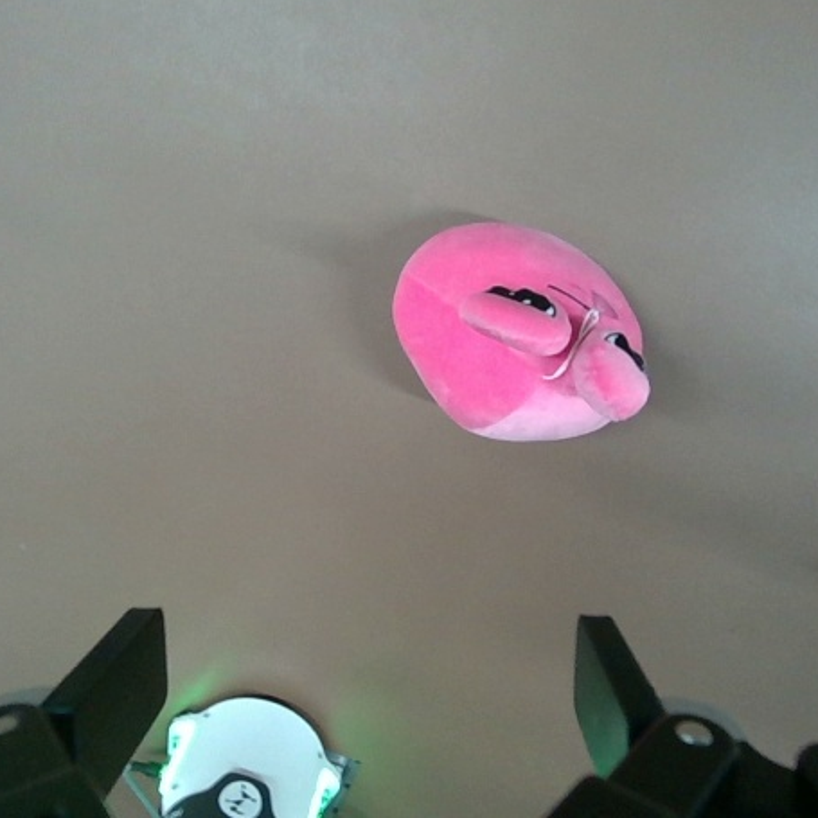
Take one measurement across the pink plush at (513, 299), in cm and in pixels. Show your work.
Physical size ≈ 15.2 cm
Opposite edges: (502, 223), (533, 438)
Size in pixels = √((533 - 502)² + (438 - 223)²) = 217 px
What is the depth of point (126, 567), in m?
0.670
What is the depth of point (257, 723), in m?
0.691
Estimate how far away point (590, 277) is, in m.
0.471
